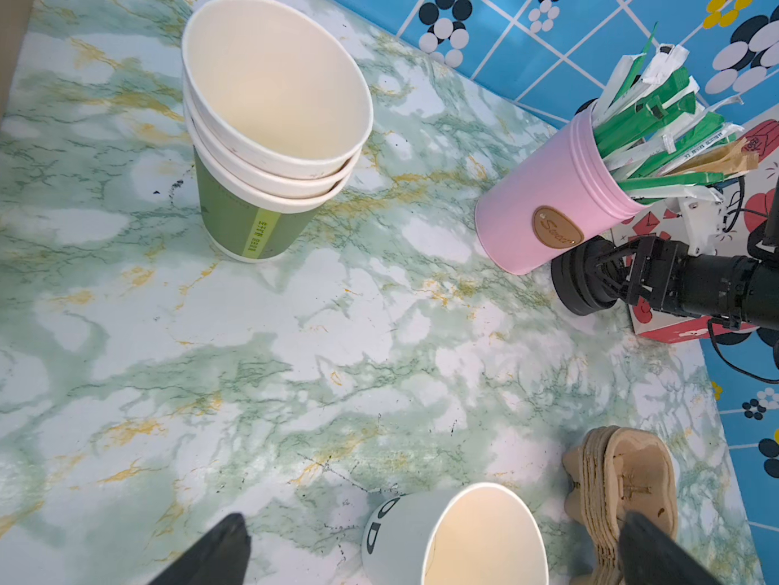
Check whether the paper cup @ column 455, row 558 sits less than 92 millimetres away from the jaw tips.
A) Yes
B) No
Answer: B) No
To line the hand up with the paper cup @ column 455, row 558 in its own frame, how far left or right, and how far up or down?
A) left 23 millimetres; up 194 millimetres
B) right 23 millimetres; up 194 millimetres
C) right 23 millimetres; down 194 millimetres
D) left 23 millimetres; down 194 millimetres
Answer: C) right 23 millimetres; down 194 millimetres
